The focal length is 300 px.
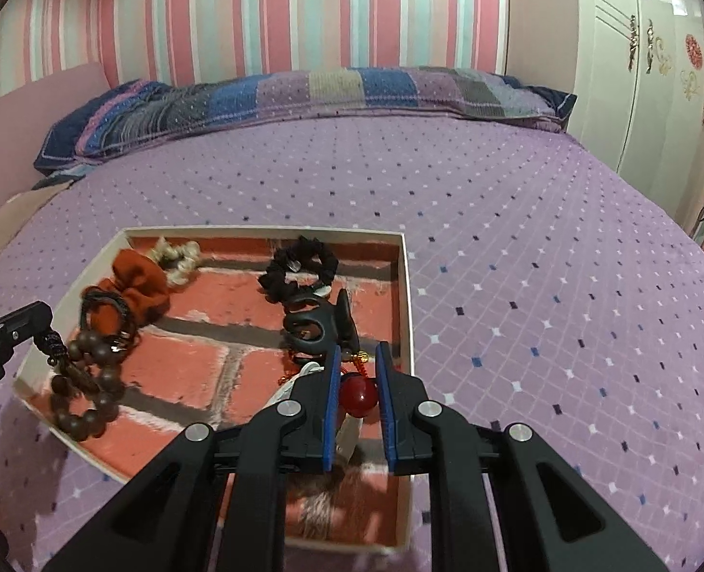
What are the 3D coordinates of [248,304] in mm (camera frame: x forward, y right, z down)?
(240, -87, 16)

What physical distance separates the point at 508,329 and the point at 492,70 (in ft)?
5.302

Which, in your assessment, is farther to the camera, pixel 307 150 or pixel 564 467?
pixel 307 150

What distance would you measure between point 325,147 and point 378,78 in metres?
0.447

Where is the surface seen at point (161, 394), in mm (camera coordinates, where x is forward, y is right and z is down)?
(174, -138, 79)

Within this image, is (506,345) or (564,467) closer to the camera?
(564,467)

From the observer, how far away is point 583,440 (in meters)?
0.137

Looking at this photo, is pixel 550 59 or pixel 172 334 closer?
pixel 172 334

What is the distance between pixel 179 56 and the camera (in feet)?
3.300

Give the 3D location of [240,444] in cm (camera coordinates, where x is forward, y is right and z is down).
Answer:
(6.1, -2.7, 3.8)

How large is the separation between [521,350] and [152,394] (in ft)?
0.921

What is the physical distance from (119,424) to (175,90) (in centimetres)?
150.0

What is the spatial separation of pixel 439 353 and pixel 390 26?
1.533 m

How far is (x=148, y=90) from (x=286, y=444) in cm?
165.5

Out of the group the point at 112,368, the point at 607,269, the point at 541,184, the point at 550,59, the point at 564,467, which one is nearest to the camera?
the point at 564,467

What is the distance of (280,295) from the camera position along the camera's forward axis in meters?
0.241

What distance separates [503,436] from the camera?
63 mm

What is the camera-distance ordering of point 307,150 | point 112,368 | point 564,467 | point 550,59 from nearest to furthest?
1. point 564,467
2. point 112,368
3. point 307,150
4. point 550,59

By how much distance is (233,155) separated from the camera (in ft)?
1.787

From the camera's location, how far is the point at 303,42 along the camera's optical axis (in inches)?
41.85

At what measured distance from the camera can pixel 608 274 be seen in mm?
258

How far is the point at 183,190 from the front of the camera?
424 millimetres

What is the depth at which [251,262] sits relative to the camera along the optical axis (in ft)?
0.919
